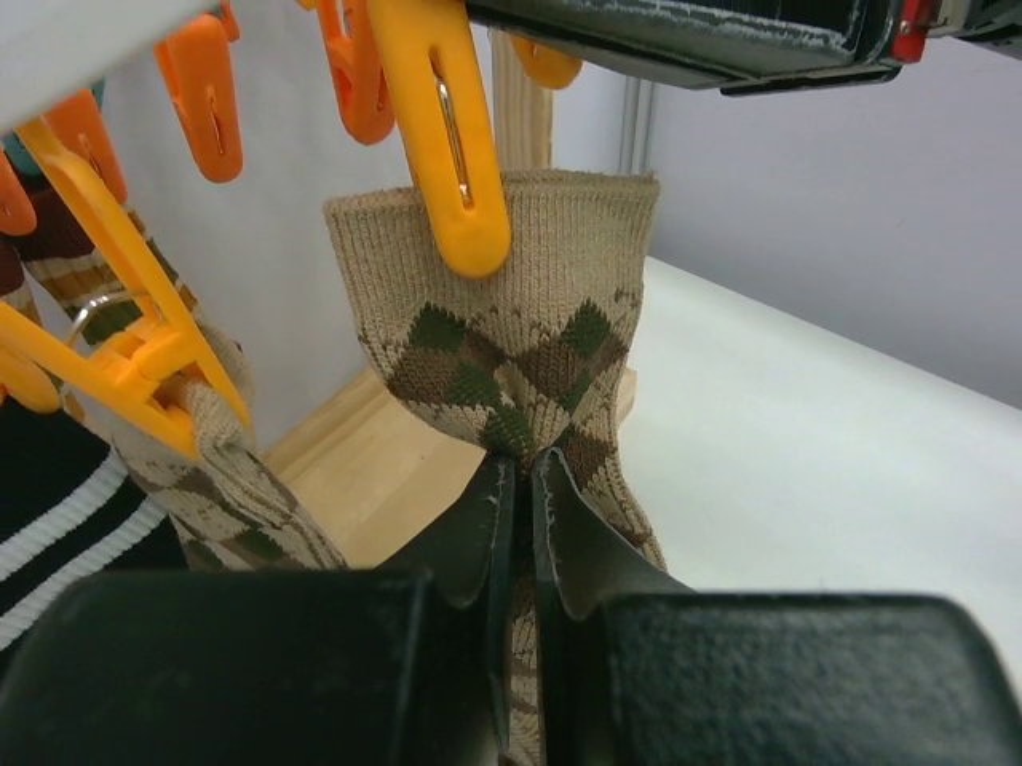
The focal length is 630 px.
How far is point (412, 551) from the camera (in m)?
0.086
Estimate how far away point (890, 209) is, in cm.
68.8
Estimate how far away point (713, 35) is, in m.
0.107
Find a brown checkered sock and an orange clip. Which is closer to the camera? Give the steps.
Brown checkered sock: at (508, 359), depth ≈ 13.5 cm
Orange clip: at (423, 35), depth ≈ 10.0 cm
Depths: 10.0 < 13.5
Closer to the camera: orange clip
